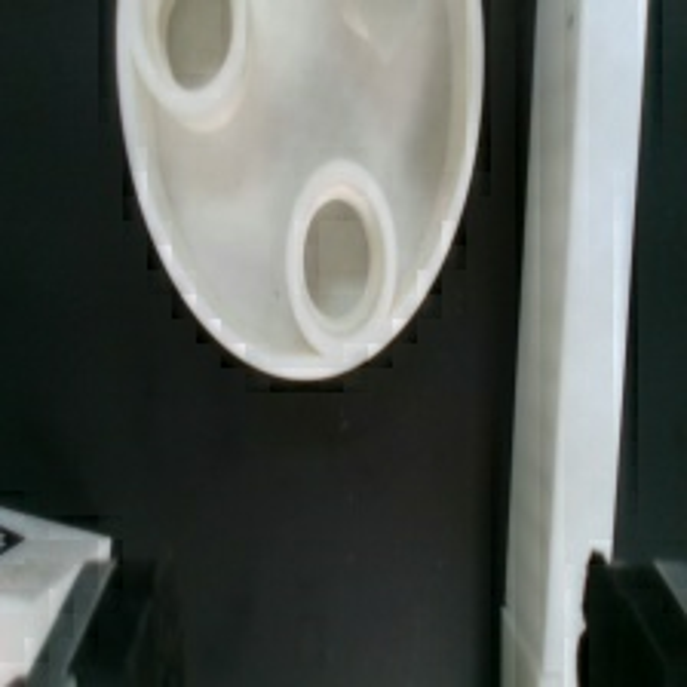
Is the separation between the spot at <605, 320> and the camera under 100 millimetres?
no
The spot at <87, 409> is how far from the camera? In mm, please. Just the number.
165
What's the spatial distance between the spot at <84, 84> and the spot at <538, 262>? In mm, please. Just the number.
153
